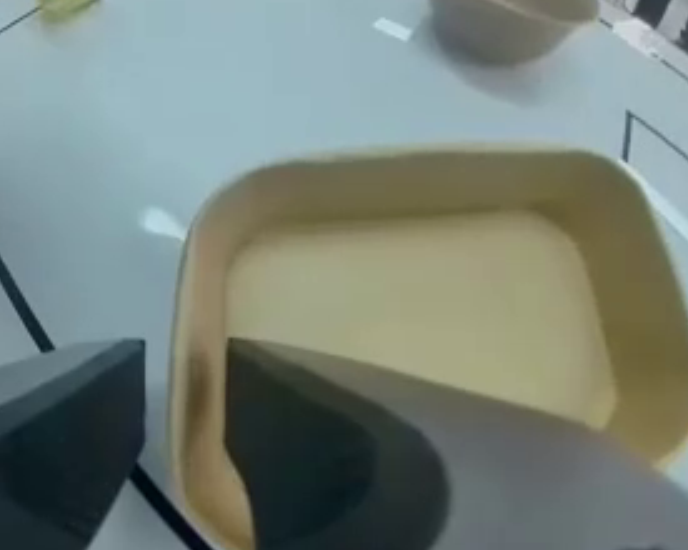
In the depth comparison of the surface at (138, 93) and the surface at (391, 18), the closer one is the surface at (138, 93).
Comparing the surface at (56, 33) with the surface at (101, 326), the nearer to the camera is the surface at (101, 326).
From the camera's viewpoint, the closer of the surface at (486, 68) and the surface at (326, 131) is the surface at (326, 131).
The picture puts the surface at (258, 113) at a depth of 17.9 cm.
